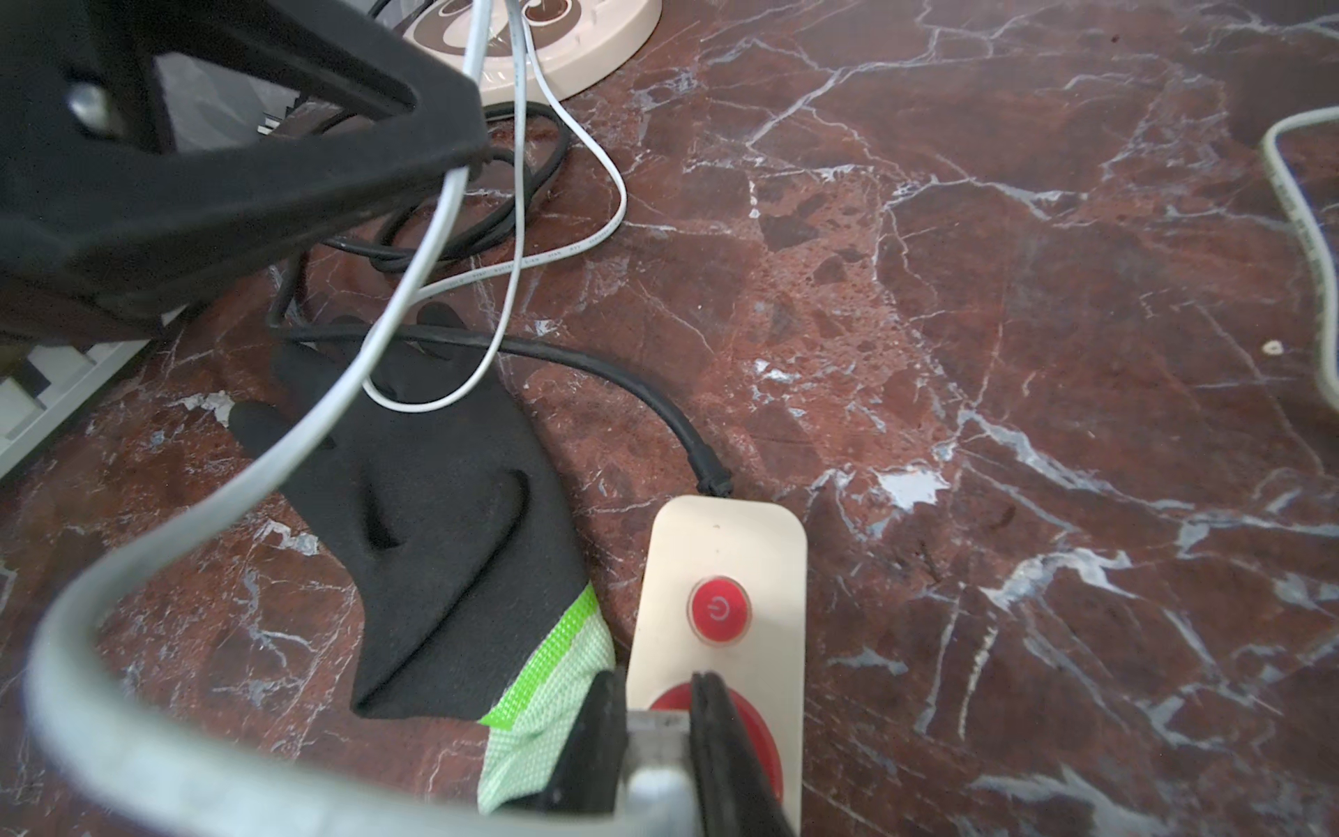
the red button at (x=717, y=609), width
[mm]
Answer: 17 millimeters
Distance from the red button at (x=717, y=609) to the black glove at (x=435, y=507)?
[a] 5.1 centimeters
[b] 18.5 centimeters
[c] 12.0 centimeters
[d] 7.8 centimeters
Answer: [c]
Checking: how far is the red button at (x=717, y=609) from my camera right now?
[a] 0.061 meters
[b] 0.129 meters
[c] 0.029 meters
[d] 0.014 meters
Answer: [b]
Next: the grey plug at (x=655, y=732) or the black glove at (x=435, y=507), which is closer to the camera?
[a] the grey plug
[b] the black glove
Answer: [a]
